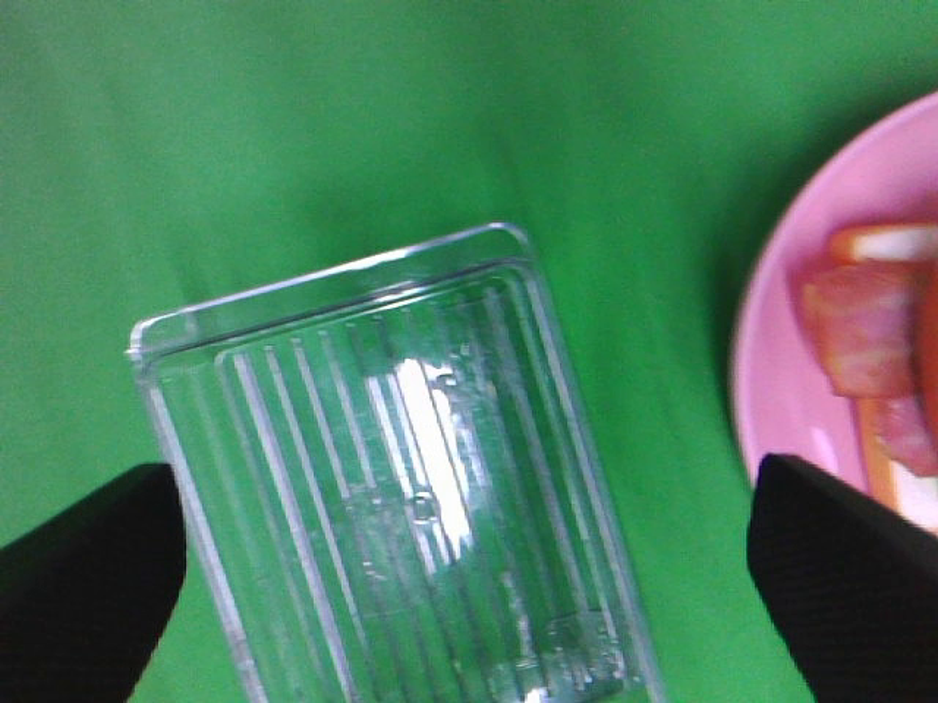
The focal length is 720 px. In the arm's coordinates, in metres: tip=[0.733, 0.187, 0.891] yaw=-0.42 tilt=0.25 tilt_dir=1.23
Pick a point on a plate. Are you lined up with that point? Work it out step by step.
Plate: at (881, 179)
Where the gripper would land: (466, 353)
Error right in the image ≈ 0.146 m
Error up in the image ≈ 0.067 m
Image right, in the arm's axes = (cos(yaw), sin(yaw)) = (cos(-0.42), sin(-0.42)) = (0.913, -0.408)
Image up, in the arm's axes = (-sin(yaw), cos(yaw)) = (0.408, 0.913)
Move = error right · image right + error up · image up = 0.146 · (0.913, -0.408) + 0.067 · (0.408, 0.913) = (0.161, 0.002) m
Target = tip + move = (0.733, 0.187) + (0.161, 0.002) = (0.894, 0.189) m
Length of the move = √(0.161² + 0.002²) = 0.161 m
Lined up (within 0.02 m)? 0.161 ≥ 0.02, so no
